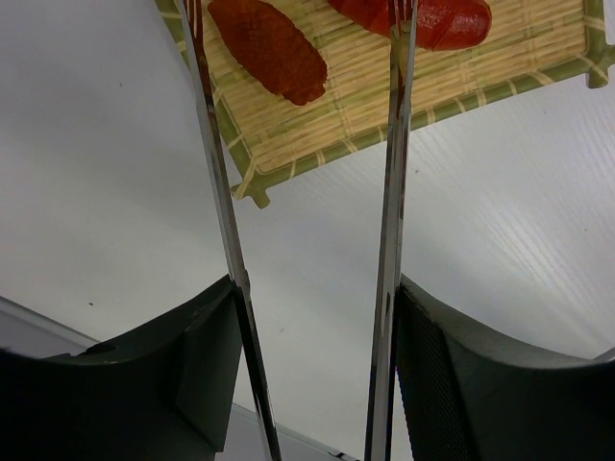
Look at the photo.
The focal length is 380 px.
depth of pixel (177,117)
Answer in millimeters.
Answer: Depth: 215 mm.
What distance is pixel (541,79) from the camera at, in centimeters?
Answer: 20.5 cm.
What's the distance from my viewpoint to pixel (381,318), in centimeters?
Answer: It's 31.8 cm away.
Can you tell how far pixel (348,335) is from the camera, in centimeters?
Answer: The depth is 32.5 cm.
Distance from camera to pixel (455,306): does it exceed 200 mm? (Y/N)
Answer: Y
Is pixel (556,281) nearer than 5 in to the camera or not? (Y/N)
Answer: N
